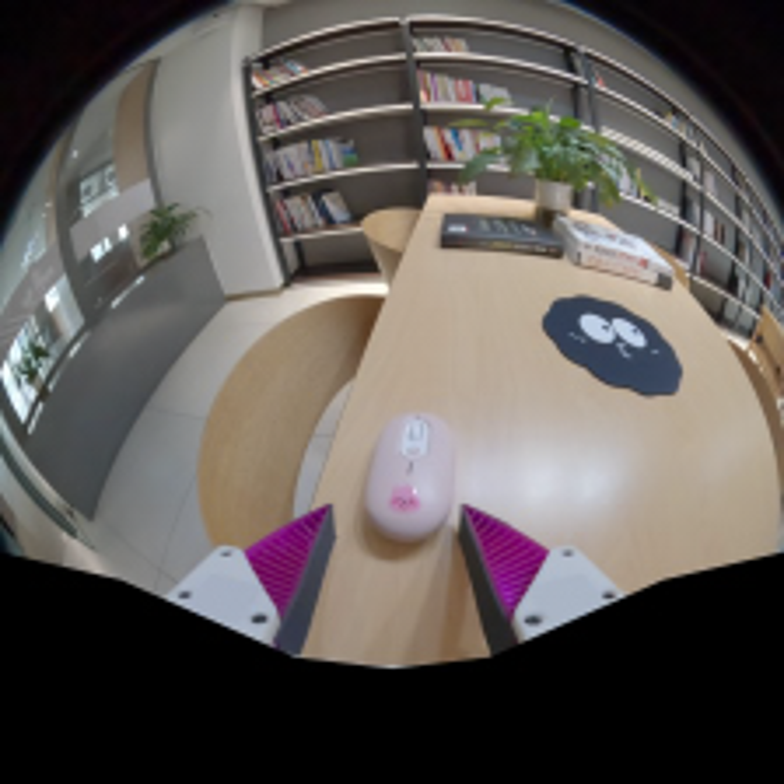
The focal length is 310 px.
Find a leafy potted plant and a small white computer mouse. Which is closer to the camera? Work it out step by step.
Leafy potted plant: pixel (554, 162), depth: about 44.4 cm
Small white computer mouse: pixel (411, 488), depth: about 18.6 cm
Depths: 18.6 < 44.4
Closer: small white computer mouse
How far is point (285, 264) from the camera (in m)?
2.181
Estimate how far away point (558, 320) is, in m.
0.347
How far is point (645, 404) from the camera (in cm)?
24.3
